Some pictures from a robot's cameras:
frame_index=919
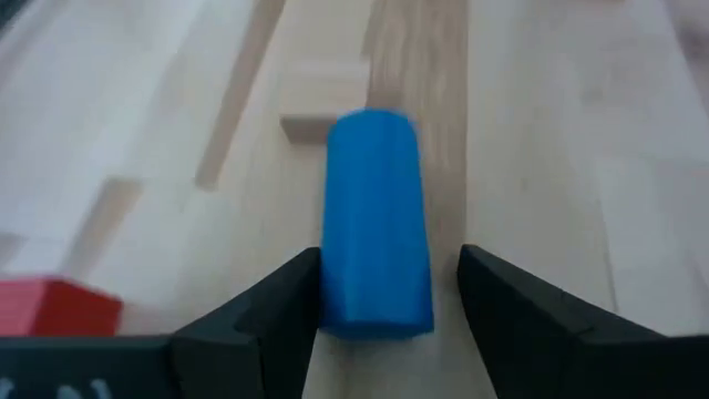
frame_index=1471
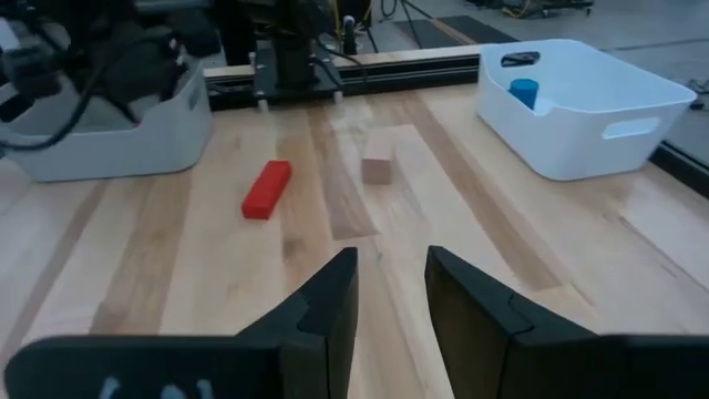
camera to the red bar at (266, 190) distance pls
approx. 0.343 m
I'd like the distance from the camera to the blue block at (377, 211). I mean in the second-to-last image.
approx. 0.096 m
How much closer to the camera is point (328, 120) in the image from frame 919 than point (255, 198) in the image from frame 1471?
0.208 m
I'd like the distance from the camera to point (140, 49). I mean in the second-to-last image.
approx. 0.168 m
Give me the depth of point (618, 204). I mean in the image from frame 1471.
approx. 0.342 m
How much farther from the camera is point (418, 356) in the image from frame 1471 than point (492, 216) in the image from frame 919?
0.113 m
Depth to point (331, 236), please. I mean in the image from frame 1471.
approx. 0.315 m
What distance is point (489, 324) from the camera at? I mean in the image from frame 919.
approx. 0.088 m
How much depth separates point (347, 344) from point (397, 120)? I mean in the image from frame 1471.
approx. 0.401 m
